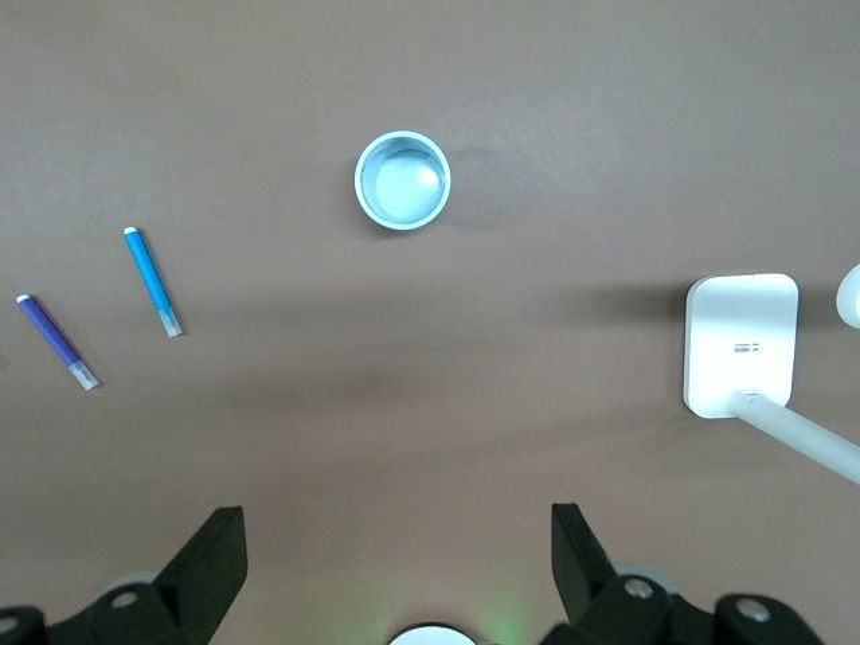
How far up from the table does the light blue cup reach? 80 millimeters
